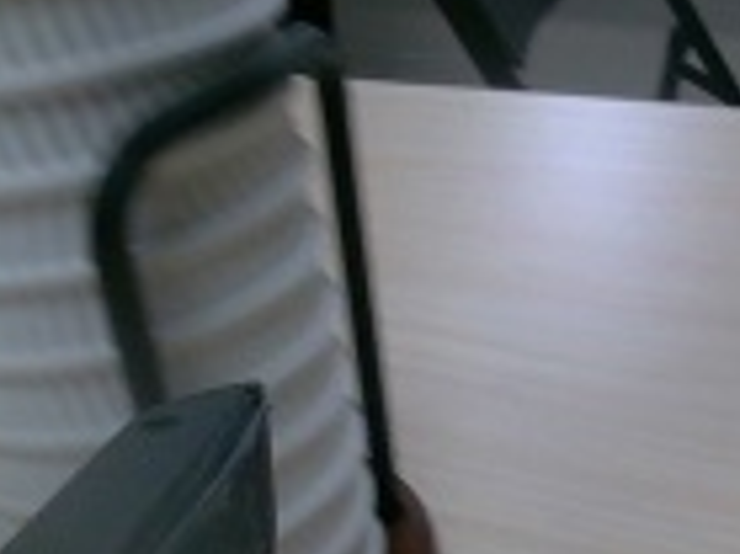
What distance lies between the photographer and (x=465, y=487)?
29.4 cm

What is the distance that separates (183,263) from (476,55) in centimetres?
62.2

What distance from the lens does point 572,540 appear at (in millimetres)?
269

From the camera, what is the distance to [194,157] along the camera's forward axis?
0.620 ft

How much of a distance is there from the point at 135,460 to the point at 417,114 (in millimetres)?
486

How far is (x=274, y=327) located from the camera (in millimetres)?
208

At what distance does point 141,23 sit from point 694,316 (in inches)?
8.95

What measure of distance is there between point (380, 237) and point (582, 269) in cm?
8.4

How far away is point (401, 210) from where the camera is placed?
1.528 ft

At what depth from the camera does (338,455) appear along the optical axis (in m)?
0.23

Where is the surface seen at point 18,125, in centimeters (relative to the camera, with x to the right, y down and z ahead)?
(-4.9, -2.1, 17.8)

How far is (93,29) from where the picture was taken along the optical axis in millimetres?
175

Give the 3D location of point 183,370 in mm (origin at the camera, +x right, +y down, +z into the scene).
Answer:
(-30, 16, 199)

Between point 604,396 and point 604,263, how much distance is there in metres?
0.09

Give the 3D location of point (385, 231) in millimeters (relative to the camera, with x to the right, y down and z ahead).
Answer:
(8, -17, 446)

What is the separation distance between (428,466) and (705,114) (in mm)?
282

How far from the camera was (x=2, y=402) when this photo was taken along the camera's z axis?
0.20 meters

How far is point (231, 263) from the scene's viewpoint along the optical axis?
0.20 m
